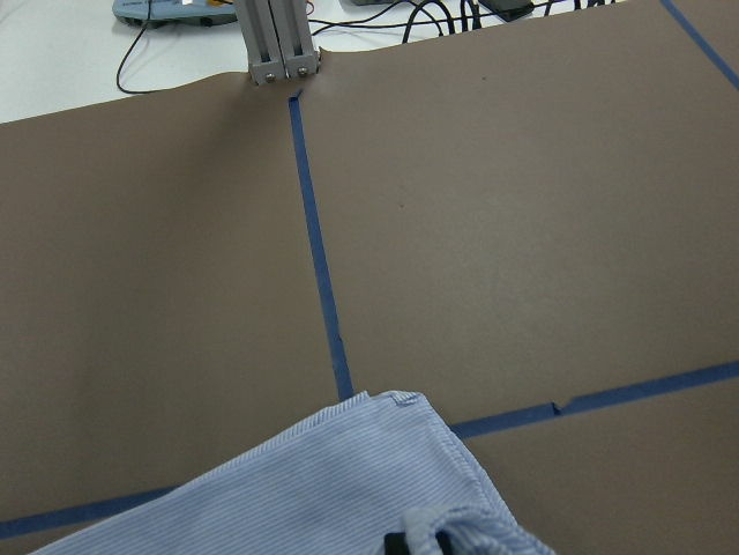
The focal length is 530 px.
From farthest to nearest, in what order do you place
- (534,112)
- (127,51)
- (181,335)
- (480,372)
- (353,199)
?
(127,51) → (534,112) → (353,199) → (181,335) → (480,372)

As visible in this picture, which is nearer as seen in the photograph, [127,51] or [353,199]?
[353,199]

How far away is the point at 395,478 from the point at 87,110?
1.548 feet

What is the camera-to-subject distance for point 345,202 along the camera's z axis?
438 mm

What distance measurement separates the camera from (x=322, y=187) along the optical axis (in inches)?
17.73

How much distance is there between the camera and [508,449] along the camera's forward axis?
318mm

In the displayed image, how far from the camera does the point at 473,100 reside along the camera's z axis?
0.50m

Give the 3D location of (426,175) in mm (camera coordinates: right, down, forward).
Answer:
(47, -84, 448)

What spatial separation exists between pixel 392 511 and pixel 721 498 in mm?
181

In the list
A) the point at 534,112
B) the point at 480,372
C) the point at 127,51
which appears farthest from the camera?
the point at 127,51

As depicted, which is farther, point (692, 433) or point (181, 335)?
point (181, 335)

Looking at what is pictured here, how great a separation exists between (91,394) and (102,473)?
0.06 m

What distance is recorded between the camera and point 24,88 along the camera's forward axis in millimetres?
749

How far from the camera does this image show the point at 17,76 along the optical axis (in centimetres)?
76.7

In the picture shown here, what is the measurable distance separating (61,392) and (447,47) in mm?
462

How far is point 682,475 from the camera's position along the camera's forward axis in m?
0.30

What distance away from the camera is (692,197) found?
1.348ft

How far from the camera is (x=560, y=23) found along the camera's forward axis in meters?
0.55

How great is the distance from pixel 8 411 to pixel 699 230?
50.4 centimetres

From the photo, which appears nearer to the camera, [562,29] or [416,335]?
[416,335]

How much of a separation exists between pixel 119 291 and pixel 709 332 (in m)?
0.42

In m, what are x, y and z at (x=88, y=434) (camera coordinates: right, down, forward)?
(-0.183, 0.103, 0.346)

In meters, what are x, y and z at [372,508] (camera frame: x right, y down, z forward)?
(0.001, 0.131, 0.302)
